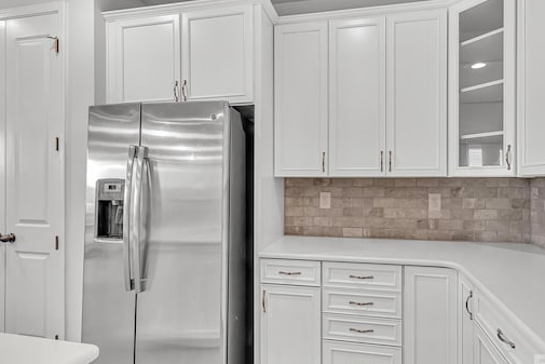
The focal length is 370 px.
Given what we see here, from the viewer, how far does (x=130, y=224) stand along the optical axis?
6.87 feet

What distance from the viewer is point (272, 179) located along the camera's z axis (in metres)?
2.55

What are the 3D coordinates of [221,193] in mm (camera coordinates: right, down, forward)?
(-275, 66, 2063)

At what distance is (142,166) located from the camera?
2107 millimetres

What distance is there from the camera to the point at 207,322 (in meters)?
2.09

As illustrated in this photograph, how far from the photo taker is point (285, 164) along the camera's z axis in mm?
2526

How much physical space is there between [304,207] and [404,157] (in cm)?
87

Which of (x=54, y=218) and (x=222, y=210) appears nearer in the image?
(x=222, y=210)

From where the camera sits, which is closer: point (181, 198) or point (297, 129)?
point (181, 198)

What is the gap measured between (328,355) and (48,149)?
2270 mm

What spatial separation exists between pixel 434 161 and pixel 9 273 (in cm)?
298

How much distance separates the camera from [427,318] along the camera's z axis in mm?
1961

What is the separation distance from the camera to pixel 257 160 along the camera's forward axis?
2293 millimetres

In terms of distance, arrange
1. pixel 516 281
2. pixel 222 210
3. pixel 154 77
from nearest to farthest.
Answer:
pixel 516 281 < pixel 222 210 < pixel 154 77

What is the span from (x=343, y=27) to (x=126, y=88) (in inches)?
58.2

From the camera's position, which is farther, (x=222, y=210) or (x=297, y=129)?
(x=297, y=129)

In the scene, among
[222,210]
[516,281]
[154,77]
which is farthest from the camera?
[154,77]

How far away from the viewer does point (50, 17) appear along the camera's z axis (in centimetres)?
265

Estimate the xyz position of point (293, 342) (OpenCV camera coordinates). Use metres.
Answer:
(0.13, 0.96, 2.18)

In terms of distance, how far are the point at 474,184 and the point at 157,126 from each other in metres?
2.10

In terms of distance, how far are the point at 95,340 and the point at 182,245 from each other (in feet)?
2.68

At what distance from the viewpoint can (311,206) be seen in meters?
2.82

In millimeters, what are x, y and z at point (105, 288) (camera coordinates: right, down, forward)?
(-973, 627, 2233)
